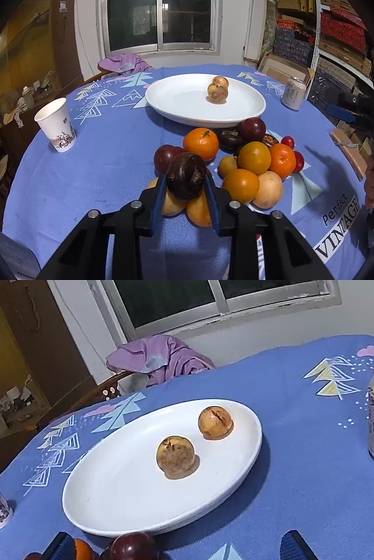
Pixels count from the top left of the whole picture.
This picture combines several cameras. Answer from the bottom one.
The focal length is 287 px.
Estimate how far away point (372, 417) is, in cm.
22.5
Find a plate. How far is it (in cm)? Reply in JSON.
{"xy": [108, 485], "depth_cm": 37.7}
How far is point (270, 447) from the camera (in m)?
0.329
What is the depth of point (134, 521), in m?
0.297
